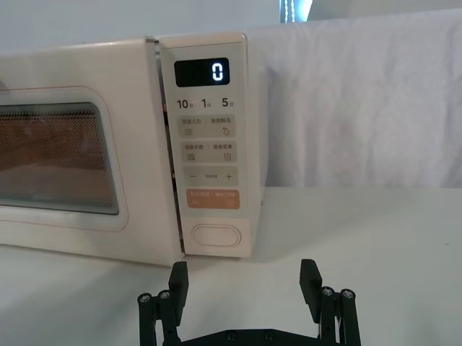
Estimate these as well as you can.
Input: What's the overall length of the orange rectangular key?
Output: 5.8 centimetres
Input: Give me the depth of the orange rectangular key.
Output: 30.8 centimetres
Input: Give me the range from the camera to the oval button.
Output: 32.4 centimetres
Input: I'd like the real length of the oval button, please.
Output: 5.7 centimetres
